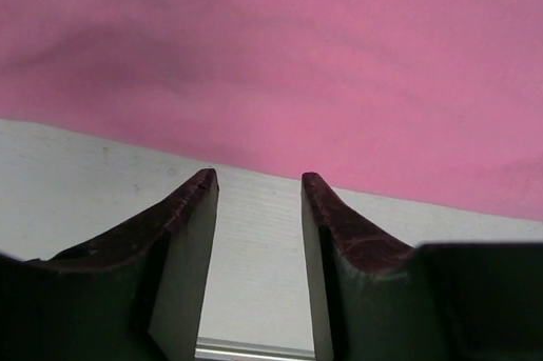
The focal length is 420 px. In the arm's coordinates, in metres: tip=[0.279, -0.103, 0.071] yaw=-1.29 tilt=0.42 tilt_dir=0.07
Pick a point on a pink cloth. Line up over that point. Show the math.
Pink cloth: at (396, 36)
Going straight down, the gripper lands at: (250, 114)
Offset right in the picture ≈ 0.066 m
Offset up in the picture ≈ 0.038 m
Picture right, in the arm's axes = (cos(yaw), sin(yaw)) = (cos(-1.29), sin(-1.29)) = (0.277, -0.961)
Picture up, in the arm's axes = (-sin(yaw), cos(yaw)) = (0.961, 0.277)
Move = offset right * picture right + offset up * picture up = 0.066 * (0.277, -0.961) + 0.038 * (0.961, 0.277) = (0.055, -0.053) m
Goal = tip + move = (0.279, -0.103) + (0.055, -0.053) = (0.334, -0.156) m
Distance to move = sqrt(0.055^2 + (-0.053)^2) = 0.076 m
Lined up before moving (within 0.02 m)? 0.076 >= 0.02, so no
